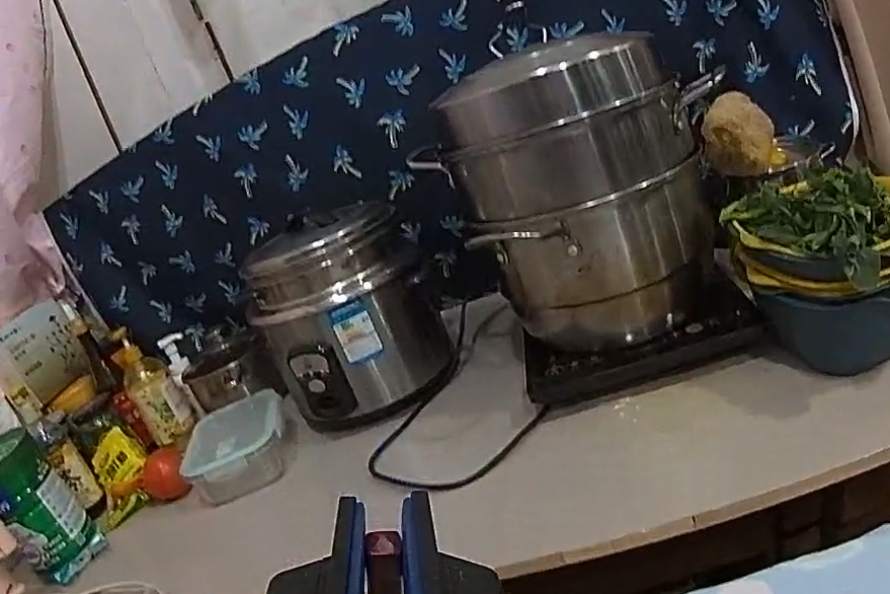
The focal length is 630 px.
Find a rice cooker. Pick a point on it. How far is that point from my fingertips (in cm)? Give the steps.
Where the fingertips would meet: pixel (390, 535), depth ≈ 12.9 cm
Rice cooker: pixel (355, 337), depth ≈ 78.9 cm
Forward = object depth - fingertip depth = 78.9 - 12.9 = 66.0 cm
Right of the fingertips ≈ -3.8 cm
Down from the fingertips ≈ -6.8 cm
Straight-line distance = √(forward² + right² + down²) = √(66.0² + (-3.8)² + (-6.8)²) = 66.5 cm
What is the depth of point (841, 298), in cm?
45.0
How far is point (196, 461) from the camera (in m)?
0.812
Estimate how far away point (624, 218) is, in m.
0.577
